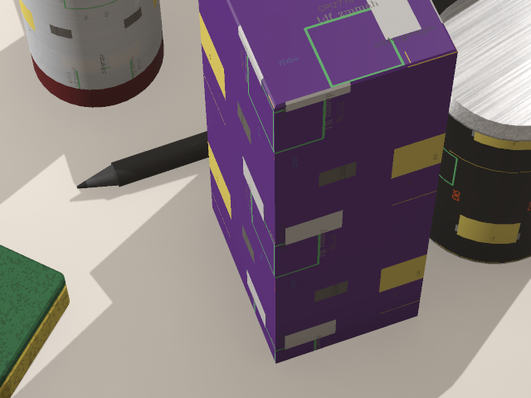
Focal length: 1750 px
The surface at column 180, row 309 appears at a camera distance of 75.8 cm.
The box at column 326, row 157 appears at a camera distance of 61.1 cm.
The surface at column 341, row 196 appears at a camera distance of 63.9 cm.
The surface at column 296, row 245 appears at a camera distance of 65.9 cm.
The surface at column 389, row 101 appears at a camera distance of 59.4 cm.
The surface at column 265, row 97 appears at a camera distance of 58.1 cm.
